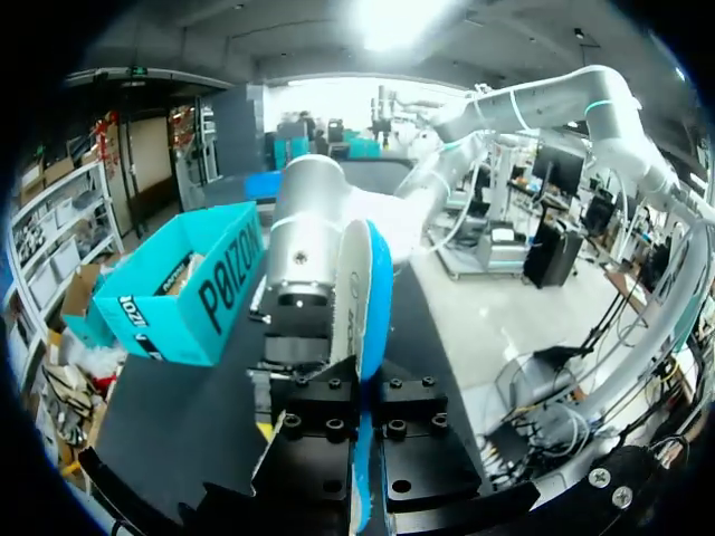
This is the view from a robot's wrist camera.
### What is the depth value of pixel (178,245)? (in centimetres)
56.1

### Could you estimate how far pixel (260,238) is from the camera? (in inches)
24.7

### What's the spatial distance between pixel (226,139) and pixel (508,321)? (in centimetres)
250.6

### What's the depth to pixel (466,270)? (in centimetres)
182.1

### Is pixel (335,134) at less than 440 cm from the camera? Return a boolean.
true

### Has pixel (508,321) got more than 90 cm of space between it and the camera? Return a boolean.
true

